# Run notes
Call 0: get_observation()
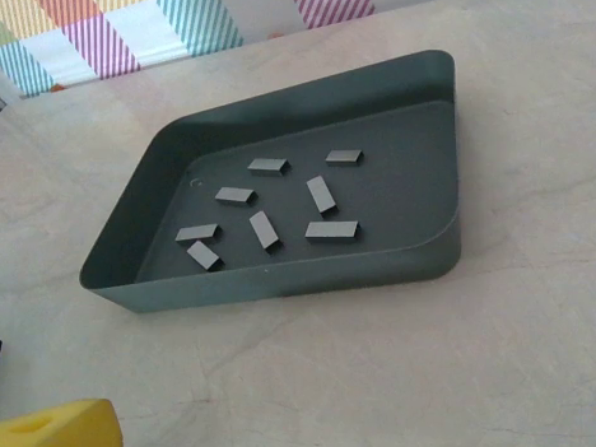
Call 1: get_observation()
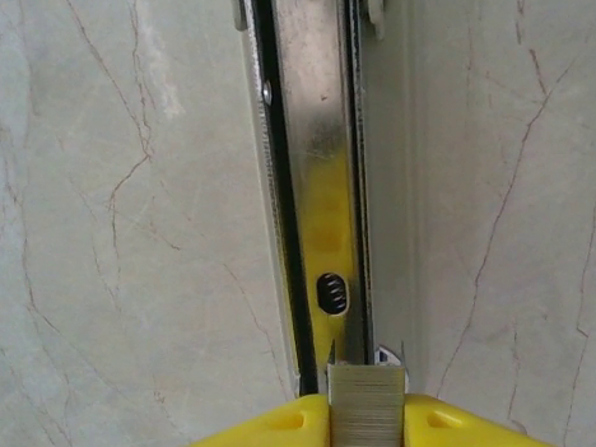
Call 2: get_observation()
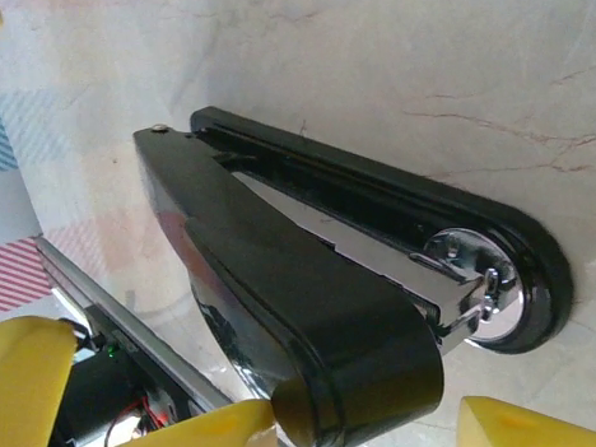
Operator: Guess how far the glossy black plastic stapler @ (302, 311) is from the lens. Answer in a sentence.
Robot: I'd say 8.6 centimeters.
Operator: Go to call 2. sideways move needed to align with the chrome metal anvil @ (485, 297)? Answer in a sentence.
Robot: That's 2.8 centimeters to the right.
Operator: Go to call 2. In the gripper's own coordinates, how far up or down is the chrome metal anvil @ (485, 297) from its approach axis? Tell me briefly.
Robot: About 0.8 centimeters up.
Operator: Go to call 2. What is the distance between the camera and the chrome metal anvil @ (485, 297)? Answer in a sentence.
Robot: The depth is 11.6 centimeters.
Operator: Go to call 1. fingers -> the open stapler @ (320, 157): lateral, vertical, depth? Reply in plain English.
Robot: Looks like 0.8 centimeters to the left, 4.8 centimeters up and 1.0 centimeters forward.
